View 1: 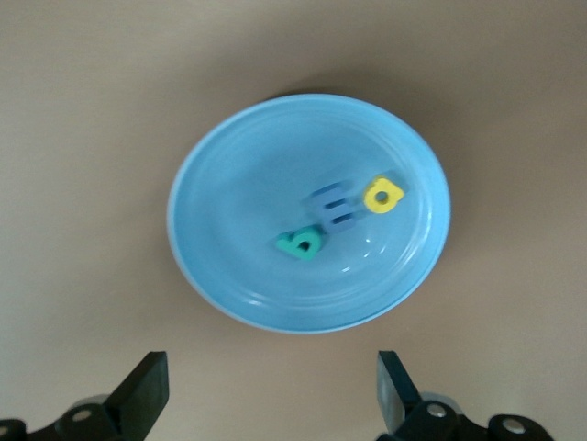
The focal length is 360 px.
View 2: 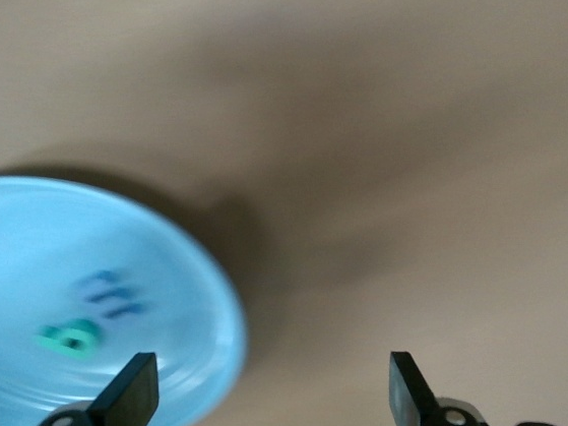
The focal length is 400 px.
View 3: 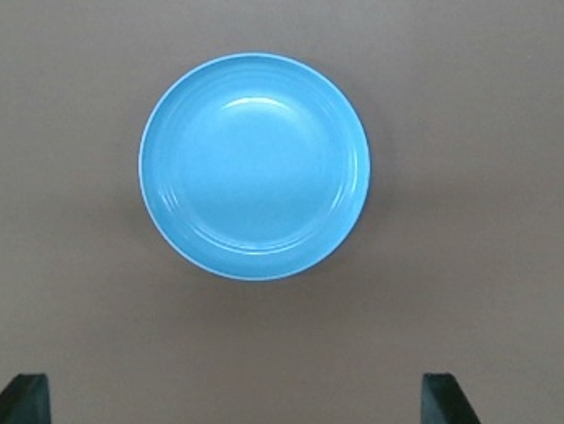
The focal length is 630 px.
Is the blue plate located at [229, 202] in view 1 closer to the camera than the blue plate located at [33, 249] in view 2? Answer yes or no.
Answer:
No
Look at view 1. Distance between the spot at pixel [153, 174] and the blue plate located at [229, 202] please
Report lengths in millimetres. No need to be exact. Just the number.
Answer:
57
